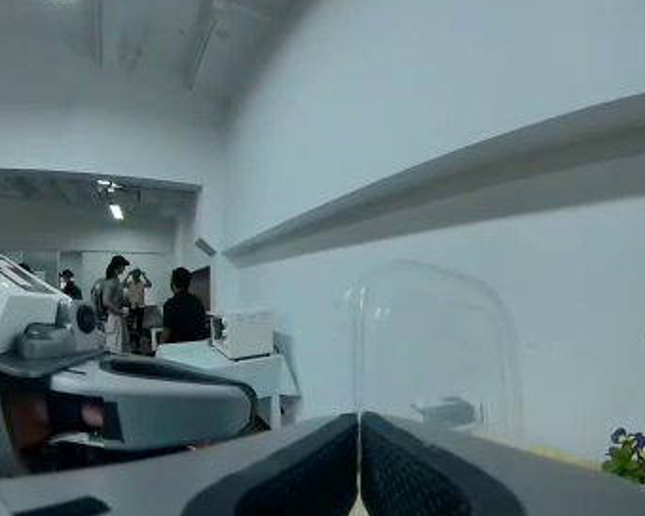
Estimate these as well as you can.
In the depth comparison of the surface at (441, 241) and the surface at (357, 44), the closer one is the surface at (441, 241).
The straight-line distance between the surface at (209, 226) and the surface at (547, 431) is 259.9cm.
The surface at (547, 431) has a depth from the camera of 49.2cm.
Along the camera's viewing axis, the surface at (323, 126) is 114.3cm out.
